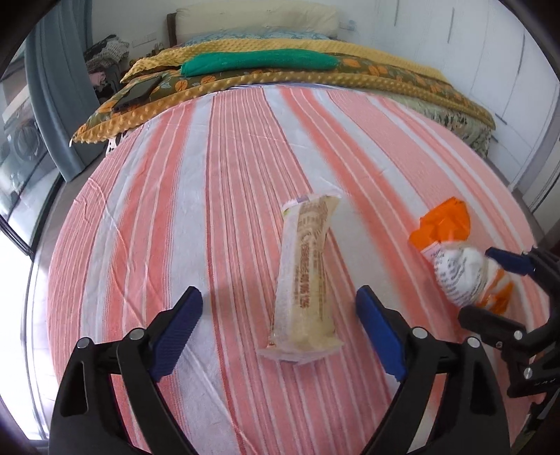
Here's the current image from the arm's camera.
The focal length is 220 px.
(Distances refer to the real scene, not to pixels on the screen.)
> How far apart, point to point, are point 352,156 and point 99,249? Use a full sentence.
The distance from point 352,156 to point 99,249 is 25.2 cm.
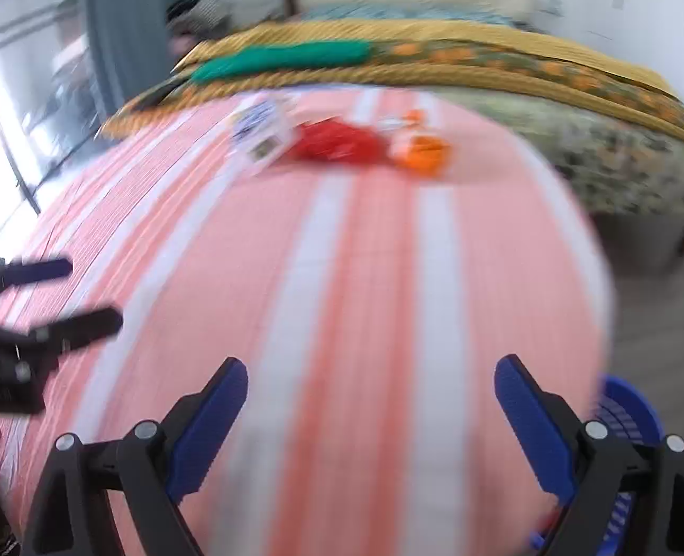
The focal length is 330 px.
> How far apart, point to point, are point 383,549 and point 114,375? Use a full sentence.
The distance from point 383,549 to point 114,375 is 17.5 cm.
